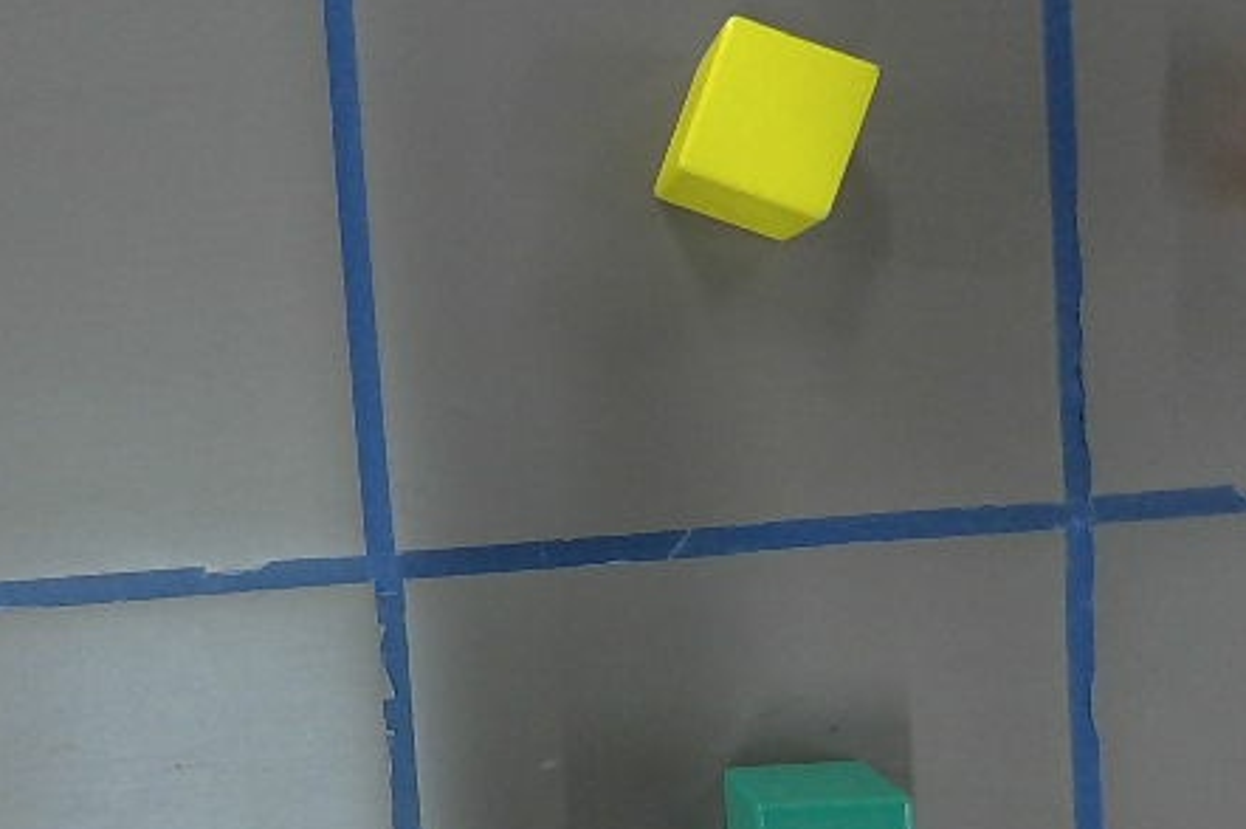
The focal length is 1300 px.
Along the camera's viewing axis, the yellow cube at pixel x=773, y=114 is 39.6 centimetres out.
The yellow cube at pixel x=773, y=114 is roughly 5.1 centimetres across.
